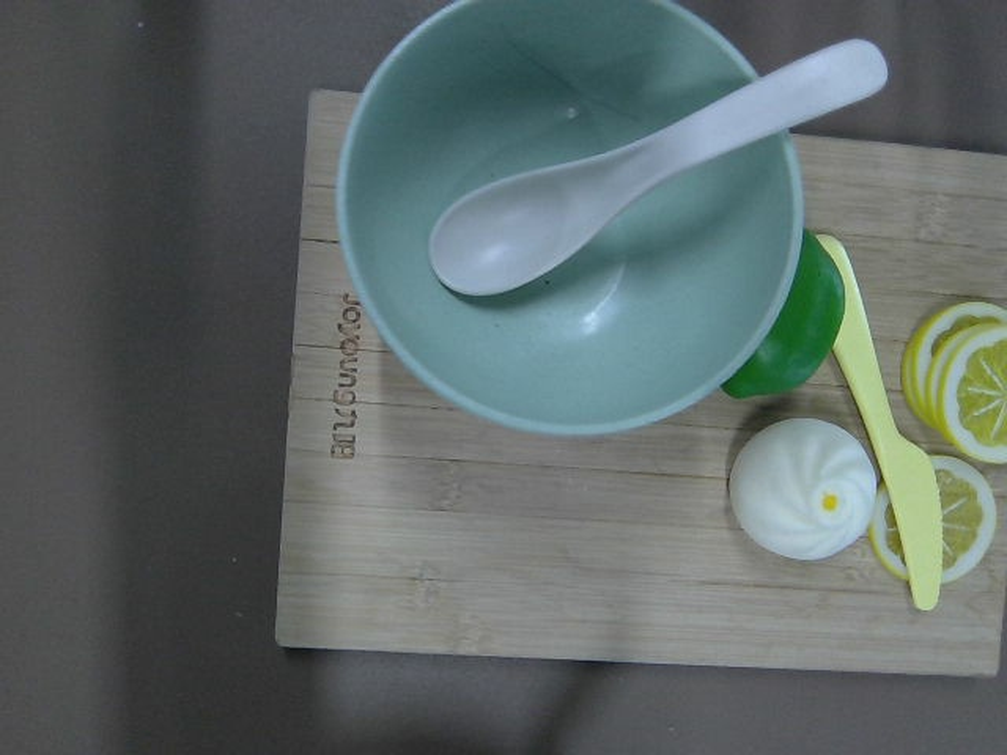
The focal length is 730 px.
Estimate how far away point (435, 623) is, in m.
0.316
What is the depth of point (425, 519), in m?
0.314
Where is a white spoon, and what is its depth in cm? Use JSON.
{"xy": [509, 232], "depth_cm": 24.8}
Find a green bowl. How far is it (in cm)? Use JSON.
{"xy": [501, 87], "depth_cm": 24.3}
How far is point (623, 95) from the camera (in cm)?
24.7
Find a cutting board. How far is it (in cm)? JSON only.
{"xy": [446, 530], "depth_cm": 31.4}
